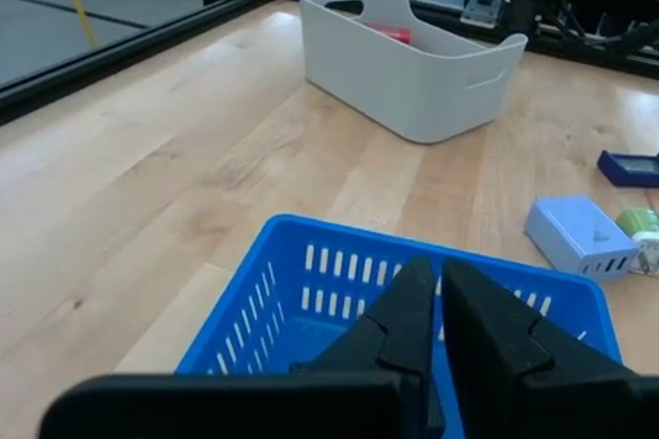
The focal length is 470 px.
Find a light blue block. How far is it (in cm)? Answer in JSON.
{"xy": [583, 244], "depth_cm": 29.2}
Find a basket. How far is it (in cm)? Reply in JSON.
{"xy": [427, 85], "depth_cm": 37.4}
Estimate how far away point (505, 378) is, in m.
0.063
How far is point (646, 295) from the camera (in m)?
0.305
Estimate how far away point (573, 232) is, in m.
0.300
